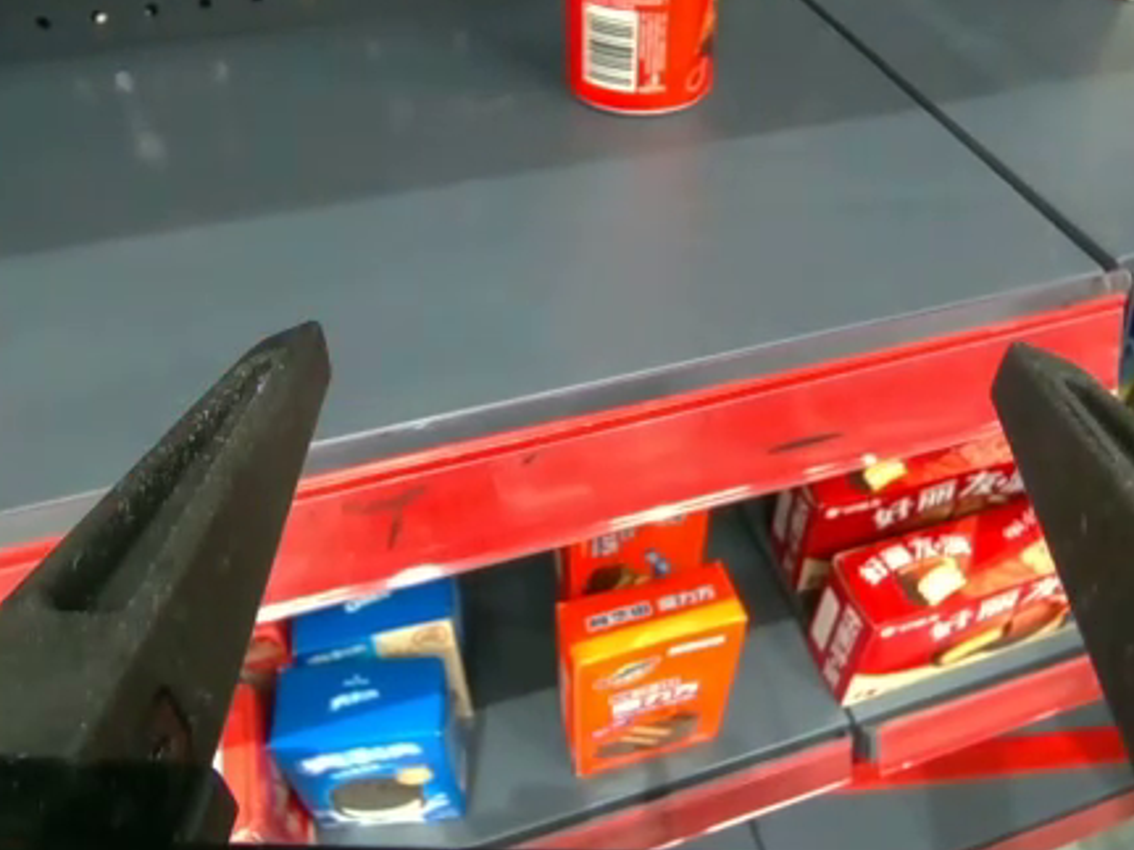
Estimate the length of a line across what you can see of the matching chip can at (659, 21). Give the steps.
Physical span ≈ 5.9 cm
Opposite edges: (569, 21), (714, 21)
Apparent span = 714 - 569 = 145 px
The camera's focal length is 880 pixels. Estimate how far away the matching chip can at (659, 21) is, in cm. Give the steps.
Depth = focal length × physical span / apparent span = 880 × 5.9 / 145 = 35.8 cm
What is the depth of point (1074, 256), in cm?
31.5
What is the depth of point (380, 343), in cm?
28.4
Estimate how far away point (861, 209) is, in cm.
33.4
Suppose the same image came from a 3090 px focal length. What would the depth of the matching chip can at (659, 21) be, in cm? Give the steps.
Depth = focal length × physical span / apparent span = 3090 × 5.9 / 145 = 125.7 cm
